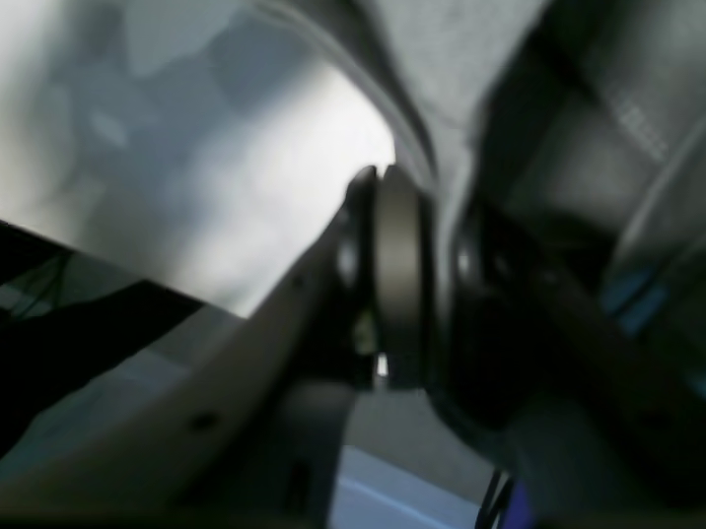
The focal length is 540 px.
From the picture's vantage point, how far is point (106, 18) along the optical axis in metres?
0.237

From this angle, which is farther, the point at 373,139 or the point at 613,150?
the point at 373,139

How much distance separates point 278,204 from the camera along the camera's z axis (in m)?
0.247

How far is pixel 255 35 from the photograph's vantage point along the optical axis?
21.0 cm

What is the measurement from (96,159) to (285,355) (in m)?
0.251

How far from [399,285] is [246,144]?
0.546ft

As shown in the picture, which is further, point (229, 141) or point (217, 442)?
point (229, 141)

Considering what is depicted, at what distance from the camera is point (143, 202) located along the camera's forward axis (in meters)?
0.283

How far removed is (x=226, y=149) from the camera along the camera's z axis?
0.245 meters

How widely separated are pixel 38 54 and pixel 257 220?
0.129m

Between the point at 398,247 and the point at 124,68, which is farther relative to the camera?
the point at 124,68

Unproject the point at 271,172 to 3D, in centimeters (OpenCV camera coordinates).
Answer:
(-3.5, -4.0, 24.0)

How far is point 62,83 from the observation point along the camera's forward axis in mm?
269

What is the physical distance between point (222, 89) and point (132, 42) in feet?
0.150

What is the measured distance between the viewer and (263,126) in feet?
0.754

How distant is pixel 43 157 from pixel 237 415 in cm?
28.9

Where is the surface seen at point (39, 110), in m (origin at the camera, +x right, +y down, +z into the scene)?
(-0.154, -0.077, 0.285)

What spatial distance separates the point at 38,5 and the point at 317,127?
0.469ft

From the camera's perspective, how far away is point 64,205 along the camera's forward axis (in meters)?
0.311

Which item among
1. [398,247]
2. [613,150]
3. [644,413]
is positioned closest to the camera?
[644,413]

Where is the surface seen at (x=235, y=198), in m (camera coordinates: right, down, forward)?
(-0.053, -0.031, 0.256)

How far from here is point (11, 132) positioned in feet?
0.991

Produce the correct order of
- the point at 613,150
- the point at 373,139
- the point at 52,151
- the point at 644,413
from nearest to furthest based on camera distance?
1. the point at 644,413
2. the point at 613,150
3. the point at 373,139
4. the point at 52,151
